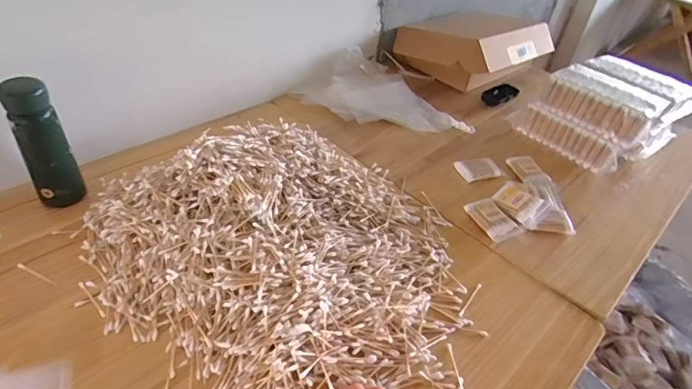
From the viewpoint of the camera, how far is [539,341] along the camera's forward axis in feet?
2.00

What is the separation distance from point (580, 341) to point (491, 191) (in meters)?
0.33

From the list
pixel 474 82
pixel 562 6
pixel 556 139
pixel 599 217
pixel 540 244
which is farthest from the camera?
pixel 562 6

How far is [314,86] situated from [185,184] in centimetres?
58.2

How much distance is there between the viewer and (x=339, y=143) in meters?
1.03

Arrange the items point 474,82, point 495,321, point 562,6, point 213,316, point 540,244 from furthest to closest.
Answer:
point 562,6, point 474,82, point 540,244, point 495,321, point 213,316

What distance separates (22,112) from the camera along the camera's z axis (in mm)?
619

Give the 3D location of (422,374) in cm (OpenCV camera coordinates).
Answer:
(9.8, 23.0, 55.0)

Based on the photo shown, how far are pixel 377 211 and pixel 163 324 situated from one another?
37.7 cm

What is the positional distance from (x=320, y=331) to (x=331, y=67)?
0.82 metres

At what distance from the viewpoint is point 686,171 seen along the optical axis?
0.96m

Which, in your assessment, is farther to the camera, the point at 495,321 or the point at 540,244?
the point at 540,244

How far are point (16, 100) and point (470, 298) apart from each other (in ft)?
2.36

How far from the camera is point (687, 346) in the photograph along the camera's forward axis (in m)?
1.11

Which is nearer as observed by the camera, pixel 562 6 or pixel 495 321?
pixel 495 321

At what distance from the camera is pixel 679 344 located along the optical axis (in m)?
1.12

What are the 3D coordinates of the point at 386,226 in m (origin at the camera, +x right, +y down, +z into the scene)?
(0.070, 0.055, 0.748)

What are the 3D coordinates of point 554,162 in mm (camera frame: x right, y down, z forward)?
(494, -76, 1023)

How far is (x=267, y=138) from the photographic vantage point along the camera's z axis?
2.643 ft

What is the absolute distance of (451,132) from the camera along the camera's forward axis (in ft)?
3.39

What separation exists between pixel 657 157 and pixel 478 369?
2.402 feet

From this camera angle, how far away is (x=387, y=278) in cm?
64.7

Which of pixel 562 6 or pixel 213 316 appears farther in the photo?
pixel 562 6
